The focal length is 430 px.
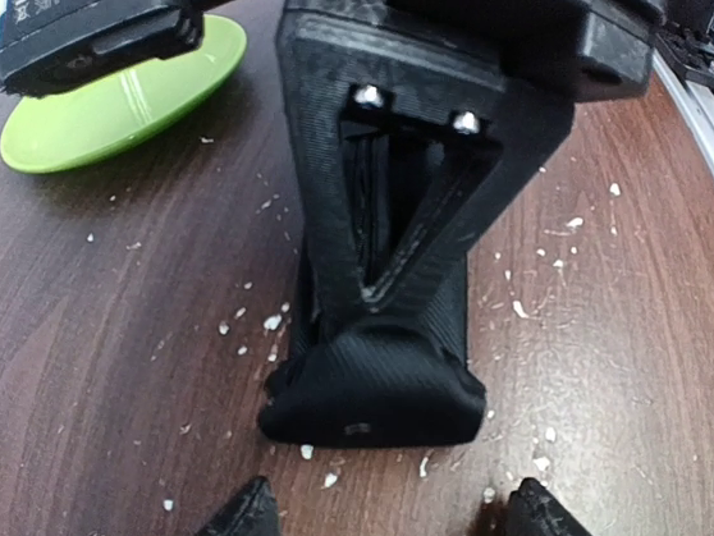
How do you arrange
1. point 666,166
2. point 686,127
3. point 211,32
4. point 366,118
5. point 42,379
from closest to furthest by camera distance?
point 366,118
point 42,379
point 666,166
point 686,127
point 211,32

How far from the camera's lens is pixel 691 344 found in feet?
0.372

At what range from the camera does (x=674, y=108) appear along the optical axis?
198mm

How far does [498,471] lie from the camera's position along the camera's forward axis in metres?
0.099

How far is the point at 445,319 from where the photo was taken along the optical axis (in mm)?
113

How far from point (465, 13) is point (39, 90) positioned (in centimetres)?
10.3

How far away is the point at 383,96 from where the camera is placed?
0.261 ft

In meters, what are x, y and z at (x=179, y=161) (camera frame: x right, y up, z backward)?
(-0.078, 0.047, -0.175)

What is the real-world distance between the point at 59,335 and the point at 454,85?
14.7cm

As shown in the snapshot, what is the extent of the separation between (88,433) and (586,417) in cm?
14.7

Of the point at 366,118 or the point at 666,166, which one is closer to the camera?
the point at 366,118

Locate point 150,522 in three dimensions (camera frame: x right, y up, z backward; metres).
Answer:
(-0.057, -0.067, -0.093)

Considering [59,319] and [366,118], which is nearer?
[366,118]

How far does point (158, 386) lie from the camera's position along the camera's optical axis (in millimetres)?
116

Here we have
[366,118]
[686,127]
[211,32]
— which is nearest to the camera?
[366,118]

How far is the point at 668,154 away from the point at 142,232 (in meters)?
0.242

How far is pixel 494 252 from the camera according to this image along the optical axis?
139 mm

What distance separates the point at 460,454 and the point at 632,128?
0.185 m

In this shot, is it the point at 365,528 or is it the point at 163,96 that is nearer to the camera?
the point at 365,528

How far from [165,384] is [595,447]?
0.125m

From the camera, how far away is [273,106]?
7.67 inches

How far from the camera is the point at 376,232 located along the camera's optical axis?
0.110 m

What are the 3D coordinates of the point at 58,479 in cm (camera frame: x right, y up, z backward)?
(-9.2, -6.2, -9.9)
